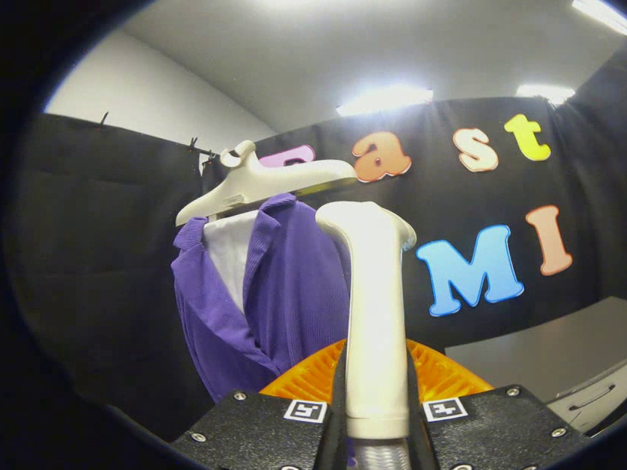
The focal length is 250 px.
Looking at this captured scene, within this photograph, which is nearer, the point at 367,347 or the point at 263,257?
the point at 367,347

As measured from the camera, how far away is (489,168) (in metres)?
0.73

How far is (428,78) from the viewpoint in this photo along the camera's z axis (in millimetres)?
2417

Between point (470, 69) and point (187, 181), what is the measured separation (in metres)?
3.41

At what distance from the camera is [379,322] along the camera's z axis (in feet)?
0.38

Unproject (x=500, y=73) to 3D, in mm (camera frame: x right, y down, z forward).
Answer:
(2264, -2542, 1859)

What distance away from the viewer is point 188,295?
0.34m

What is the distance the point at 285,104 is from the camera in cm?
327.1

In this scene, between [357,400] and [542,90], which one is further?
[542,90]

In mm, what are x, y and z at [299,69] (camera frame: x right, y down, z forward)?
(-339, -2318, 2410)

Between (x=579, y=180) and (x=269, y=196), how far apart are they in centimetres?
115.3

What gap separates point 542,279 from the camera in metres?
0.59

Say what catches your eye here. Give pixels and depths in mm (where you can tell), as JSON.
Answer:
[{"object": "purple jacket", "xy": [275, 299], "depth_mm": 322}, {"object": "cream garment steamer wand", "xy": [376, 314], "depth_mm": 121}, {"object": "grey cabinet", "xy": [578, 359]}, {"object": "cream hanger", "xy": [259, 182]}, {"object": "orange ribbed dome", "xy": [441, 373], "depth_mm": 84}]

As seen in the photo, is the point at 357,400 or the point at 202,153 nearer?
the point at 357,400

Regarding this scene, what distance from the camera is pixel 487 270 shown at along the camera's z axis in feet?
2.23

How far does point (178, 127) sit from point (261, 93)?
1.56 m

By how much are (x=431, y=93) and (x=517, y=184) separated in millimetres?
3054

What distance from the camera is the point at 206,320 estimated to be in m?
0.32
